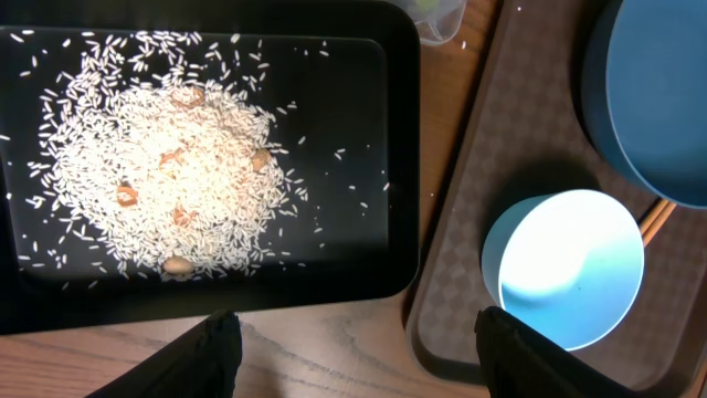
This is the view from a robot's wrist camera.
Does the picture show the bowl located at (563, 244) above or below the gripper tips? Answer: above
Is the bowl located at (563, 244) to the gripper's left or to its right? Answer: right
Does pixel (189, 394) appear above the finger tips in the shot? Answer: no
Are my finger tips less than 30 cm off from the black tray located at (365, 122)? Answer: yes
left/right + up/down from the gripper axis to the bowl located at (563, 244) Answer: 169 mm right; 88 mm down
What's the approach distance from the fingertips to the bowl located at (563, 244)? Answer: 173 mm
